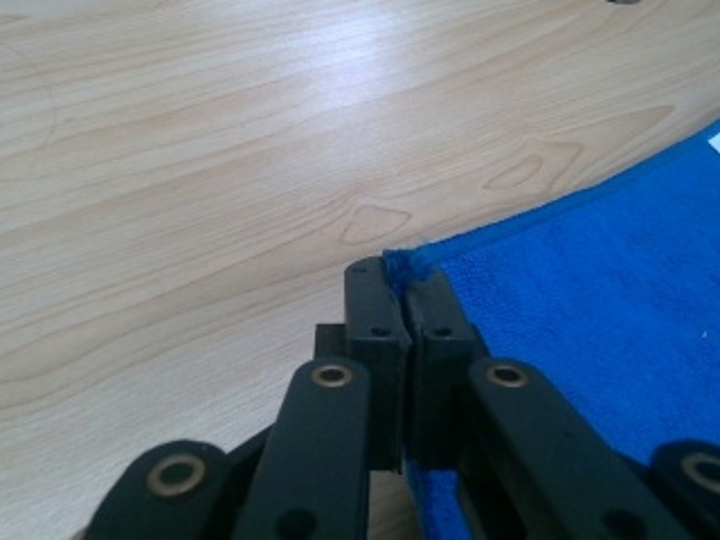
<question>Estimate the distance that separates the spot at pixel (417, 363) and the spot at pixel (109, 257). Answer in centimetres. A rough figure will do. Number only.</question>
<answer>12</answer>
<question>Determine whether the spot at pixel (176, 295) is positioned farther from the camera than the spot at pixel (417, 363). (yes/no)</question>
<answer>yes</answer>
<question>The spot at pixel (446, 307) and the spot at pixel (307, 239): which of them is farther from the lens?</question>
<answer>spot at pixel (307, 239)</answer>
<question>Say how far the spot at pixel (176, 295) is from the spot at pixel (307, 239). Answer in centimetres. A rough figure will do. Number only.</question>
<answer>5</answer>
<question>What is the distance between the camera and the spot at pixel (505, 124)? Answer in centimetres. A rough figure will do. Number only.</question>
<answer>23</answer>
<question>What distance separates the spot at pixel (451, 264) from the camera? Answer in centimetres. A rough figure will do. Number only.</question>
<answer>18</answer>
<question>What is the depth value of the spot at pixel (109, 257)? Answer in centimetres. A rough figure will do. Number only.</question>
<answer>16</answer>
